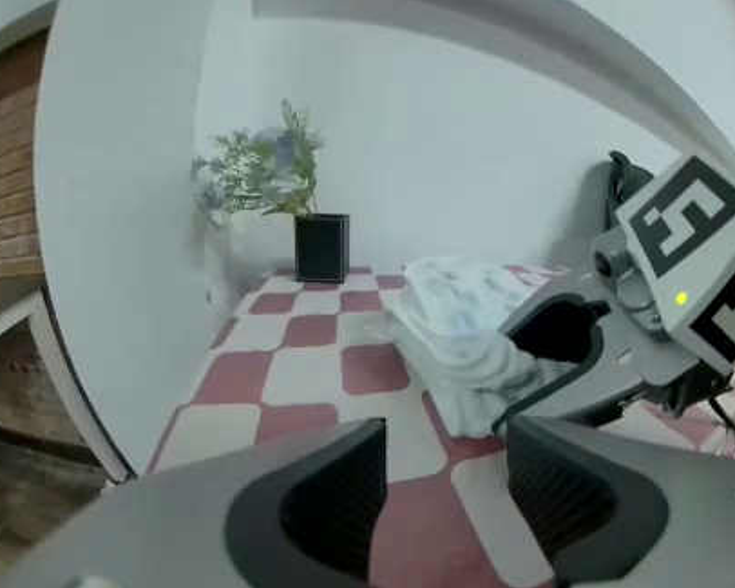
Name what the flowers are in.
A dark rectangular vase
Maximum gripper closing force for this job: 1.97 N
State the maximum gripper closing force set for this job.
1.97 N
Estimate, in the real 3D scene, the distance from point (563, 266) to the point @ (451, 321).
Somewhere around 81.9 cm.
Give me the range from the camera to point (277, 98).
Roughly 53.5 cm.
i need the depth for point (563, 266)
Roughly 75.8 cm from the viewpoint.
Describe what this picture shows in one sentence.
A gripper's jaws face a red and white checkered surface holding a pale folded bundle and a dark vase of flowers, with another gripper reaching in from the right.
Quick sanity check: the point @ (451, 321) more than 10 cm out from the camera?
Yes.
